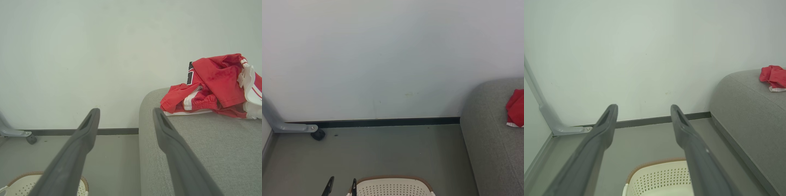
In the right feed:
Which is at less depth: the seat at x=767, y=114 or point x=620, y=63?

the seat at x=767, y=114

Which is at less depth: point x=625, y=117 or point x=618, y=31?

point x=618, y=31

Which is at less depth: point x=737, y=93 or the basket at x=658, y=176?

the basket at x=658, y=176

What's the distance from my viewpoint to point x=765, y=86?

518 mm

